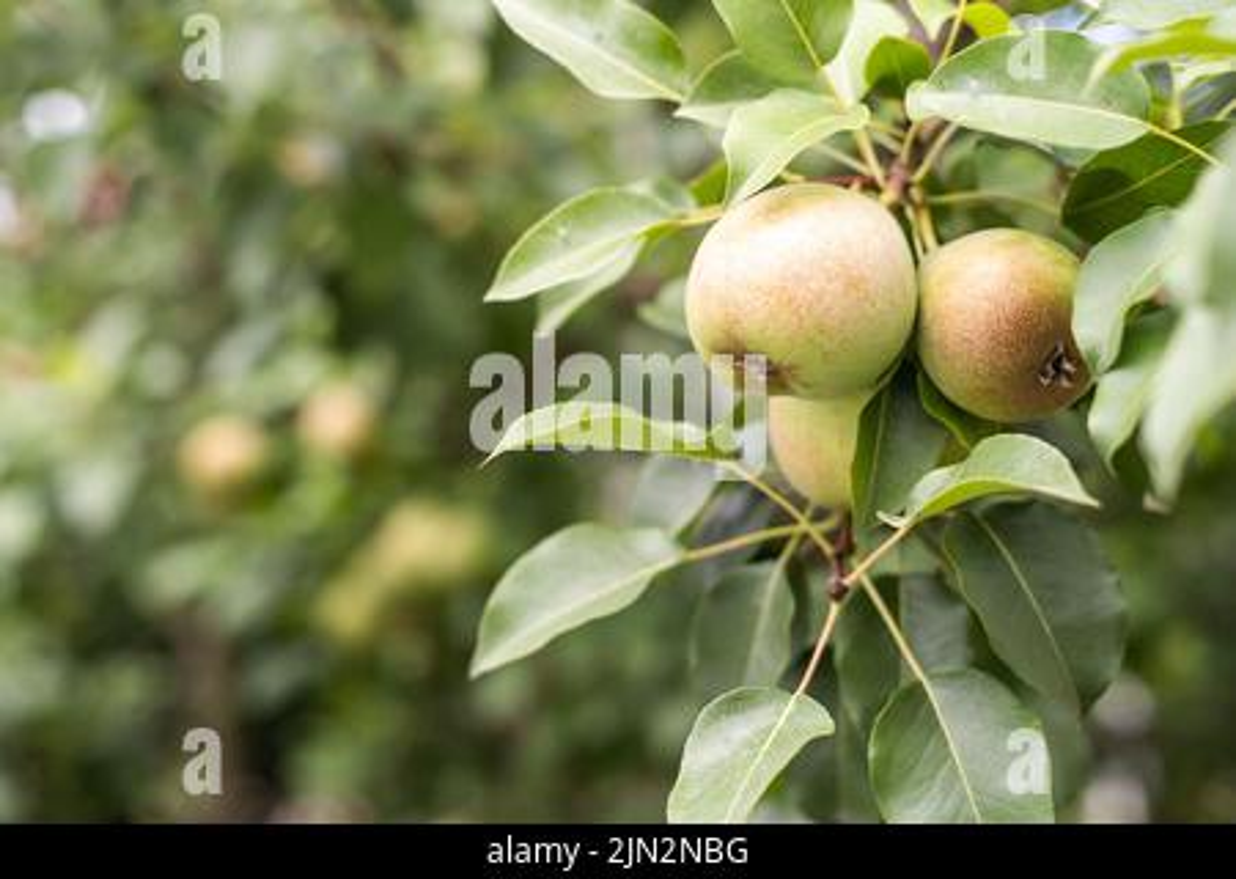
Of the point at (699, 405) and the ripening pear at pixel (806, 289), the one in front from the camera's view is the ripening pear at pixel (806, 289).
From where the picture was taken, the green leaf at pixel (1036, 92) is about 61.4 centimeters away.
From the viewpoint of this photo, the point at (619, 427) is 63.3 centimeters away.
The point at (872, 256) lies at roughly 62.5 centimeters from the camera.
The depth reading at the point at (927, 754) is 64.7 centimeters.
